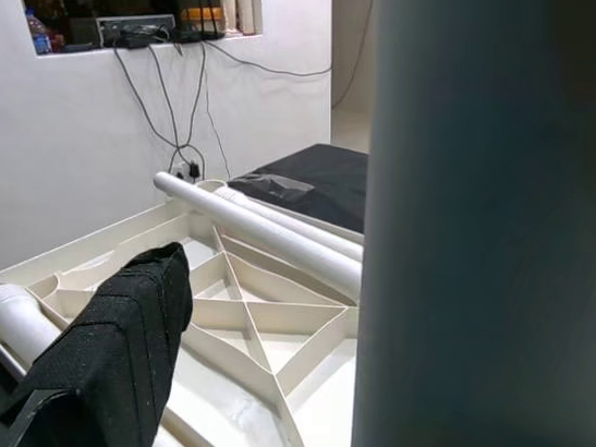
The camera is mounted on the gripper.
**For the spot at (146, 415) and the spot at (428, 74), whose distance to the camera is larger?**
The spot at (146, 415).

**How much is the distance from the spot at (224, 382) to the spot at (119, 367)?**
Approximately 27.6 centimetres.

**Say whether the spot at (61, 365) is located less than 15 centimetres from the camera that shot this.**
Yes.

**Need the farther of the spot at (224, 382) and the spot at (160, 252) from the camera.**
The spot at (224, 382).

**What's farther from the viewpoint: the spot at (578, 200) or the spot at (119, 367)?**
The spot at (119, 367).

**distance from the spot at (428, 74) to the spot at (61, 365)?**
Approximately 6.4 centimetres.

